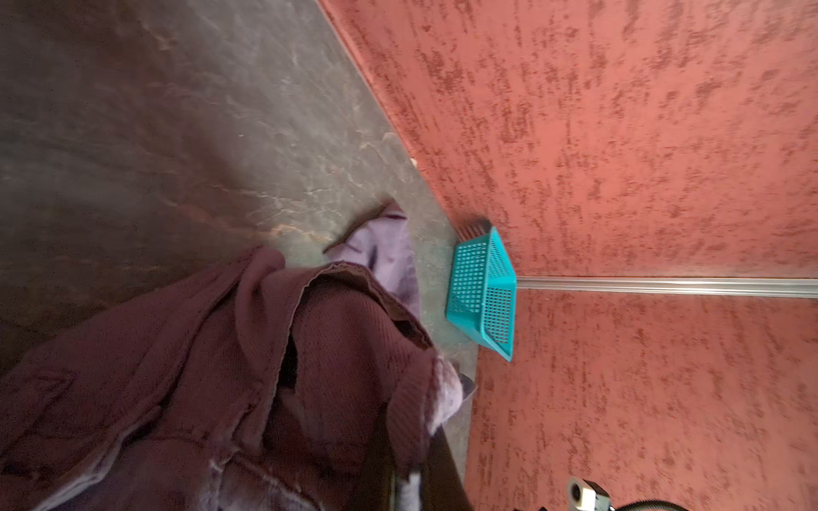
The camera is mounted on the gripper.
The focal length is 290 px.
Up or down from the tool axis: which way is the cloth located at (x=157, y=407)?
In the tool frame, pointing straight at the cloth located at (x=157, y=407) requires the gripper to move down.

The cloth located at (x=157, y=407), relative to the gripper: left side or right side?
From the hand's current position, the cloth located at (x=157, y=407) is to the left.

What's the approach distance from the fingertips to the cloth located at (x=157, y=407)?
The forward offset of the cloth located at (x=157, y=407) from the gripper's fingertips along the approach axis is 48 millimeters.

